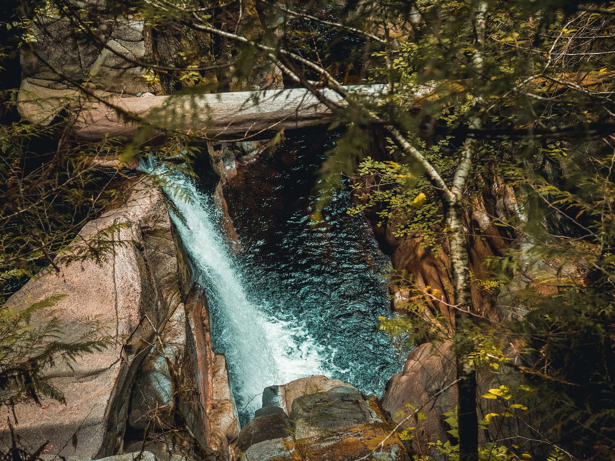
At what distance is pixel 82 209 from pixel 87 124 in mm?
3860

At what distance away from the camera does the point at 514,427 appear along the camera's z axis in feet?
11.1

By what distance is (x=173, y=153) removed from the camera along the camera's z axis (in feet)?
11.8

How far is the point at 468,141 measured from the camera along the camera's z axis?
8.11 feet

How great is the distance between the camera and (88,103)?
6.08 m

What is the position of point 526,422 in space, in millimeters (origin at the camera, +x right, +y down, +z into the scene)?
(1842, 1616, 3075)

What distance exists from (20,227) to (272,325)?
5781mm

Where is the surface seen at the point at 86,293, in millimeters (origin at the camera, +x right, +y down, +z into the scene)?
(-2541, 727, 4282)

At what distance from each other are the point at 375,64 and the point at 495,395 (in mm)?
5592

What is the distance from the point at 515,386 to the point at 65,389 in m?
4.09

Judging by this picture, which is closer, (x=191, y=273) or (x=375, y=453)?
(x=375, y=453)

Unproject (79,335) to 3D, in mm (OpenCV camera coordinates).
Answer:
(-2391, 1103, 3914)

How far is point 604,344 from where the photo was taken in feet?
8.03

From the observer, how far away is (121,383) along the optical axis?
3950mm

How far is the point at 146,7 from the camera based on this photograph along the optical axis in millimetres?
1815

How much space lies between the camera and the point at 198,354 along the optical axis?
5966 mm

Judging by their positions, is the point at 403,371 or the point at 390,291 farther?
the point at 390,291

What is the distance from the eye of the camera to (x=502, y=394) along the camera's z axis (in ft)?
9.12

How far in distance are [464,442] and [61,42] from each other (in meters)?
3.18

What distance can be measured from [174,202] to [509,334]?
21.0ft

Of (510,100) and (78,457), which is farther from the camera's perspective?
(78,457)

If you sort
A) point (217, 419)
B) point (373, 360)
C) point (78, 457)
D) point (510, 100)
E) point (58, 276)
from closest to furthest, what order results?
point (510, 100)
point (78, 457)
point (58, 276)
point (217, 419)
point (373, 360)

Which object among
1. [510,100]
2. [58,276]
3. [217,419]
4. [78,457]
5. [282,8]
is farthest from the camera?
[217,419]
